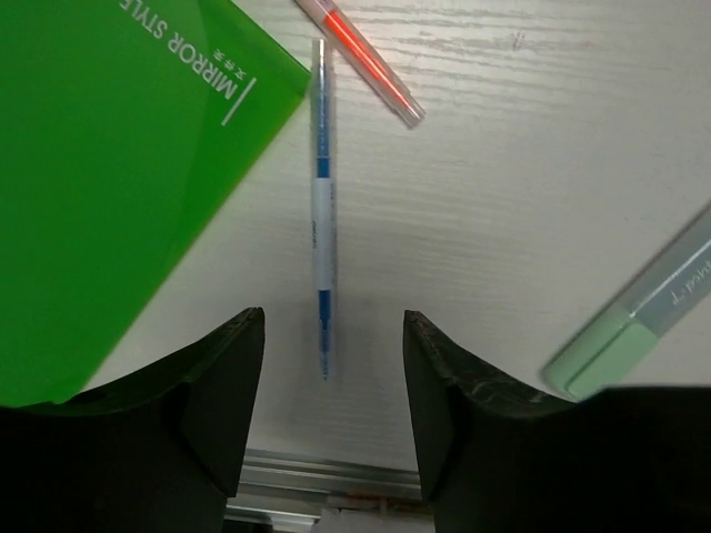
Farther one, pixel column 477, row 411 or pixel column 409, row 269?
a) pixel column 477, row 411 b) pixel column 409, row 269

b) pixel column 409, row 269

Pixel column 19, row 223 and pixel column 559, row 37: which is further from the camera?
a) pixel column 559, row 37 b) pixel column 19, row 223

b) pixel column 19, row 223

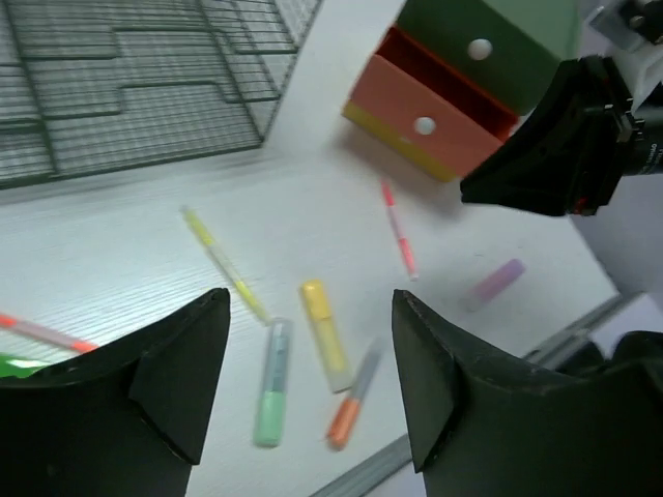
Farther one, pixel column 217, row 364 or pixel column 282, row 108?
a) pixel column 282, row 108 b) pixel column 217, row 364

a) pixel column 282, row 108

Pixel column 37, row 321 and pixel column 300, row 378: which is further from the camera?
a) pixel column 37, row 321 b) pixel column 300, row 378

b) pixel column 300, row 378

